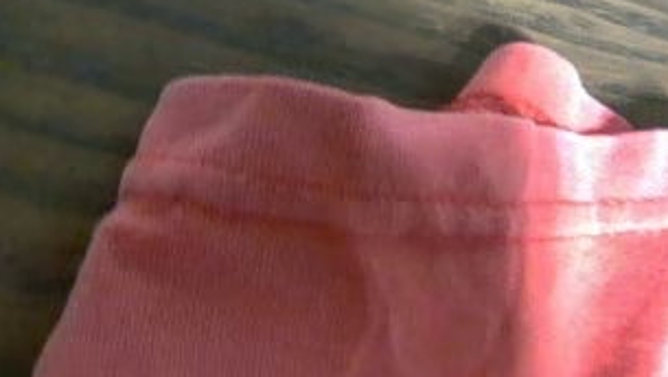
depth of the spot at (16, 29) ... 4.0 inches
point-to-point distance the spot at (524, 356)–the spot at (132, 12) ... 3.5 inches
the spot at (524, 356) camera depth ... 5.1 inches
lens-to-spot at (454, 305) distance ... 4.8 inches
estimated depth of the spot at (320, 314) ... 4.4 inches
the spot at (609, 200) distance from lens ... 5.6 inches
est. distance the spot at (609, 200) to the spot at (320, 314) ... 2.5 inches
